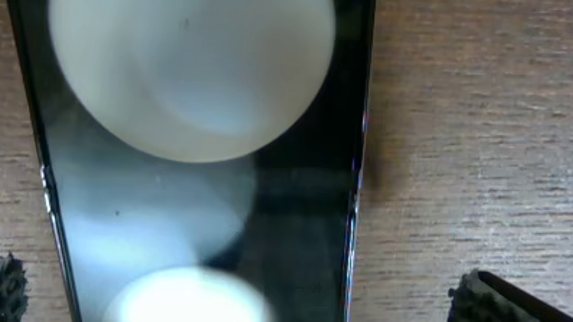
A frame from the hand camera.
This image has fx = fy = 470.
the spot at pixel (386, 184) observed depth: 11 cm.
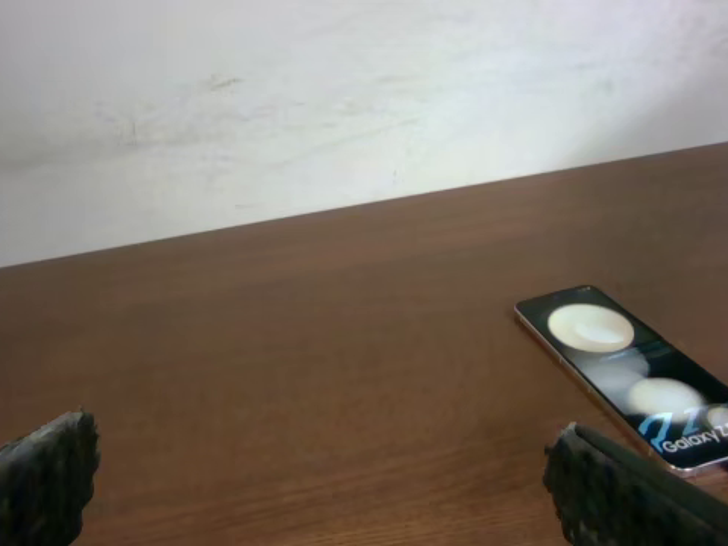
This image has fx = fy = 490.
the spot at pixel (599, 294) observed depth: 40 cm.
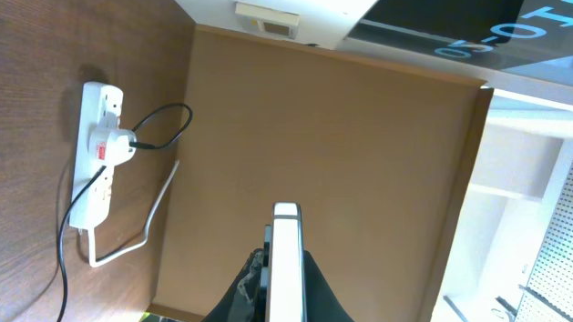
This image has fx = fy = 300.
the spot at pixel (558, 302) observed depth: 179 cm.
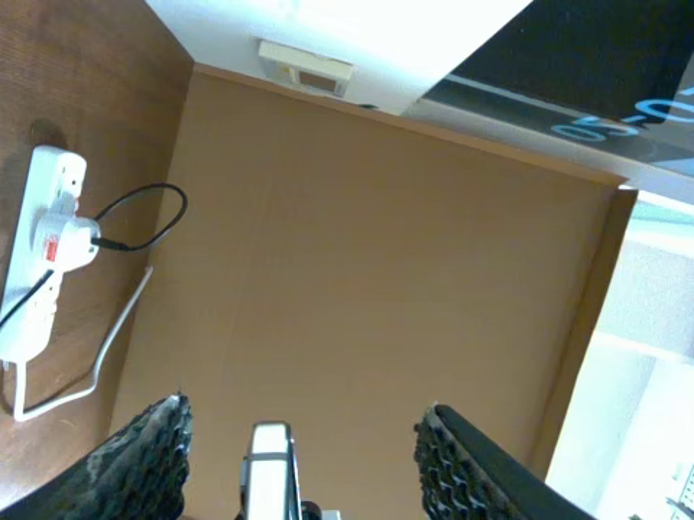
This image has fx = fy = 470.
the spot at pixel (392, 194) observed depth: 84 cm.
